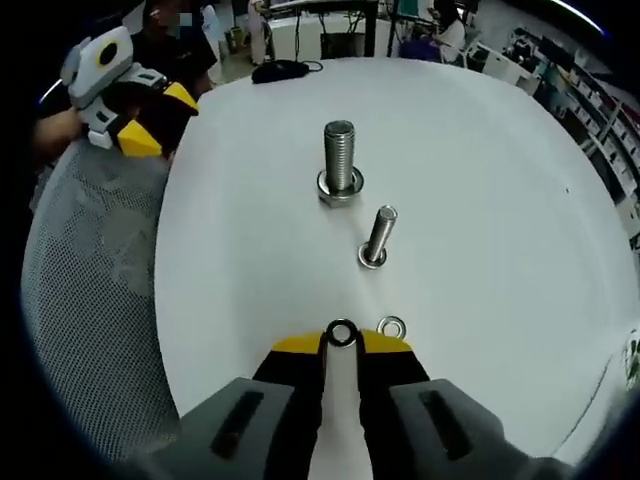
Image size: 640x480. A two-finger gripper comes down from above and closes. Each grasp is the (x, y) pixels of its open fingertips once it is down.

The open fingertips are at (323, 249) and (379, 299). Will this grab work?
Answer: No

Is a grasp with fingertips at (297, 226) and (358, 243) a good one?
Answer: No

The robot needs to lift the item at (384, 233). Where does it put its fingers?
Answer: [[352, 232], [401, 251]]

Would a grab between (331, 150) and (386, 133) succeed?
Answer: No

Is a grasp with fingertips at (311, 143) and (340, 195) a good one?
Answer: Yes

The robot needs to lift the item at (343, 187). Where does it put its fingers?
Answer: [[314, 150], [368, 175]]

